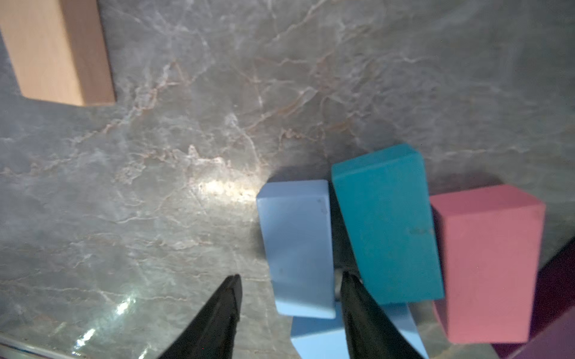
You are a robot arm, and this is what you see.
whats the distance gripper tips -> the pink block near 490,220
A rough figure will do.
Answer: roughly 8cm
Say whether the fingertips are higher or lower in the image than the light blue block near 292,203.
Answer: lower
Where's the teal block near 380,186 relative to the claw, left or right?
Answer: right
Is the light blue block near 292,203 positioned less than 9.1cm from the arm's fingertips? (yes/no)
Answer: yes
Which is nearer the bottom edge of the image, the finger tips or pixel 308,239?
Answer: the finger tips
